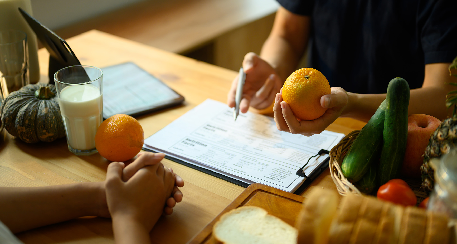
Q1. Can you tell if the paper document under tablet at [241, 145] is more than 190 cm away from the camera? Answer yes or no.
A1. no

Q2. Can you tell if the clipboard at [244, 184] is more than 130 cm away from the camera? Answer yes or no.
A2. no

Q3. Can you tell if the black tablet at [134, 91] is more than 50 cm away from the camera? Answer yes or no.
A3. yes

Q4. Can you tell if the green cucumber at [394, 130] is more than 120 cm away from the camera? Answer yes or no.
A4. no

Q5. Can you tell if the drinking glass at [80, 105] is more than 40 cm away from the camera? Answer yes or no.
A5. yes

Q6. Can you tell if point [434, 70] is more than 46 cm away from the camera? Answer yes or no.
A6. yes

